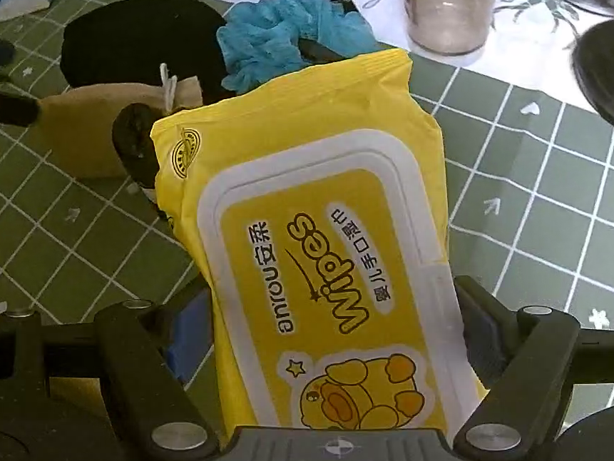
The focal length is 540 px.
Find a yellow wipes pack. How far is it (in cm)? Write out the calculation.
Position in the image: (303, 193)
Endpoints: (204, 274), (442, 239)
Size in pixels = √((442 - 204)² + (274 - 239)²) = 241 px
Real size ≈ 6.0 cm
Distance = focal length × real size / size in pixels = 540 × 6.0 / 241 = 13.4 cm
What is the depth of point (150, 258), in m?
0.34
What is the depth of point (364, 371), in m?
0.12
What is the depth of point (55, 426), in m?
0.06
